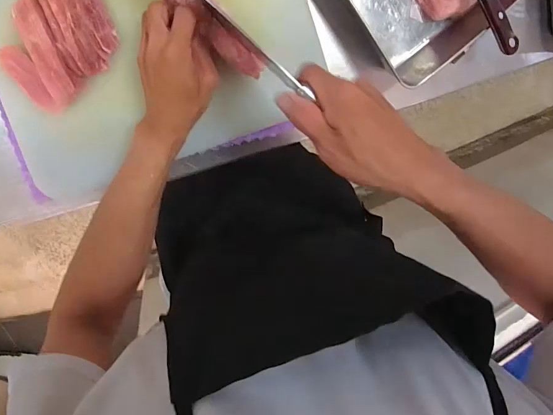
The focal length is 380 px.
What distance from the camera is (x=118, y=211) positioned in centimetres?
35.8

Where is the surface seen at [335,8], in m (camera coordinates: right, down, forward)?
(0.081, -0.253, 0.442)

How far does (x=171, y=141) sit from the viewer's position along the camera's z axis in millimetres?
370

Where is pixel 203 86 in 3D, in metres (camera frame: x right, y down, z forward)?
(-0.071, -0.118, 0.357)

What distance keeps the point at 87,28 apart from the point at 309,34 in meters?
0.25

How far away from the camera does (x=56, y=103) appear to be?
36.8 centimetres

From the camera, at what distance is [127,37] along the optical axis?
37.2cm

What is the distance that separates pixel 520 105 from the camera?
1618 mm

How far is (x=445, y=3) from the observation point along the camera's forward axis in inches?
16.76

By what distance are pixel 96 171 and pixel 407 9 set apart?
467 mm

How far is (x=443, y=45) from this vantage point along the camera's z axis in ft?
1.57

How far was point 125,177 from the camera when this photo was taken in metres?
0.36

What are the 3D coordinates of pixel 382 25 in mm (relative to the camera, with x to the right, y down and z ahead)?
(147, -236, 454)

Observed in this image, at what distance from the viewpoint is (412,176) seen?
0.909 feet
